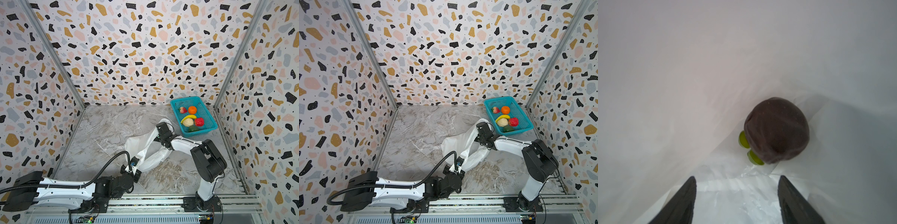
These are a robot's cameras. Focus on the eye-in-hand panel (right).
What's the depth to the plastic bag at (657, 77) in m? Round it. Return JSON.
Answer:
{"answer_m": 0.27}
Please tell me whether the point at (599, 117) or the point at (719, 35) is farther from the camera. Return JSON.
Answer:
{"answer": "point at (599, 117)"}
The point at (751, 206) nearer to the lens than the point at (729, 22)? Return JSON.
Answer:
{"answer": true}
Would you say the point at (658, 172) or the point at (857, 184) is farther from the camera? Return JSON.
Answer:
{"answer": "point at (658, 172)"}
